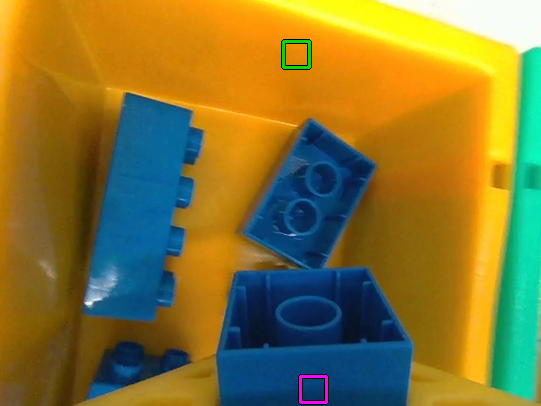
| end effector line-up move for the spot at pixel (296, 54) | left by 0.4 cm; up by 7.0 cm |
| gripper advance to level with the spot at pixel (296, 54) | 3.8 cm |
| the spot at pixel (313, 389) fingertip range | 3.0 cm |
